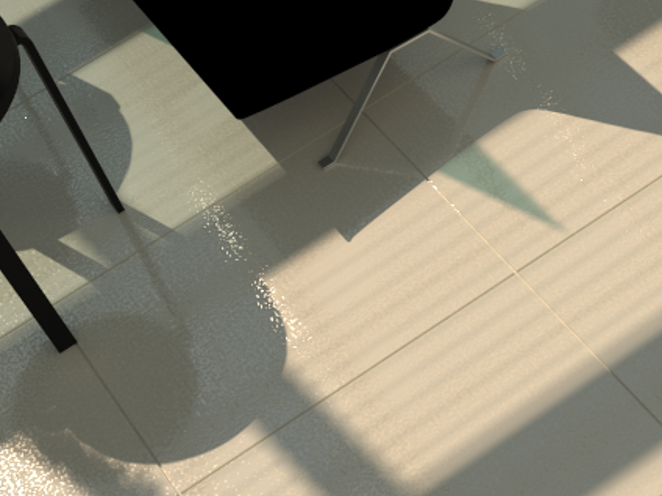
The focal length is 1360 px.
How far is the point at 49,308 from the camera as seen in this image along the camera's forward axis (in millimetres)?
3953

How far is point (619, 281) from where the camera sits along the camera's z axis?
3.81 m

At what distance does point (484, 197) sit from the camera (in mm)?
4097

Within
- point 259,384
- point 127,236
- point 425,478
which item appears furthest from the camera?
point 127,236

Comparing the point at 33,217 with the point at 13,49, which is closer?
the point at 13,49

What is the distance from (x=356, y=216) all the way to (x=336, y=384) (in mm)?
591

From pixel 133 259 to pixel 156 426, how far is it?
61cm

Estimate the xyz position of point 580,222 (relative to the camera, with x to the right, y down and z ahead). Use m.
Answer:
(0.72, -0.07, 3.97)

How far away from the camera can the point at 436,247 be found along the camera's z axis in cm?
402

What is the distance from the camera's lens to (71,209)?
4426 millimetres

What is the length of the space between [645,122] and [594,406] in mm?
995

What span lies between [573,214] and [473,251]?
310mm

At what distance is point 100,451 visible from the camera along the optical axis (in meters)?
3.84

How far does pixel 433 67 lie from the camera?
4474 millimetres

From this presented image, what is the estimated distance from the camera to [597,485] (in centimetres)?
343

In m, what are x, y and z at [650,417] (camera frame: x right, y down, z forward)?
(0.84, 0.44, 3.52)

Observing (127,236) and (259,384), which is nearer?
(259,384)

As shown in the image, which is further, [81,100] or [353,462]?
[81,100]

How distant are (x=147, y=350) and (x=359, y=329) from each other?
63cm

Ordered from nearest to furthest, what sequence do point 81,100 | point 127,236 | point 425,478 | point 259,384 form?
point 425,478
point 259,384
point 127,236
point 81,100

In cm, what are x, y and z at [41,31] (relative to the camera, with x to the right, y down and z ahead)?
(-97, -71, 496)

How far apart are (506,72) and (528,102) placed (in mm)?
145

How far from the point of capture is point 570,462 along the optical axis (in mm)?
3488
